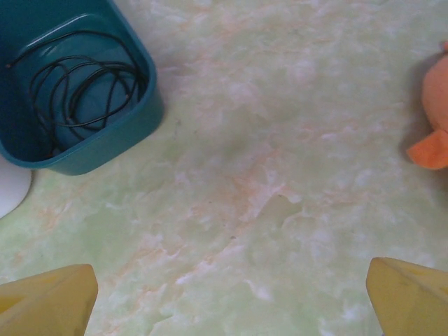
Query: Which direction, right or left, gets the teal bin near 29,21 over to the orange plush toy near 430,153?
Result: Right.
Query: Image question: is the orange plush toy near 430,153 up or down from the teal bin near 29,21?
Result: Down.
Query: After a forward step of 20 centimeters, would the gripper's fingertips sit beyond the teal bin near 29,21? (yes/no)
Result: No.
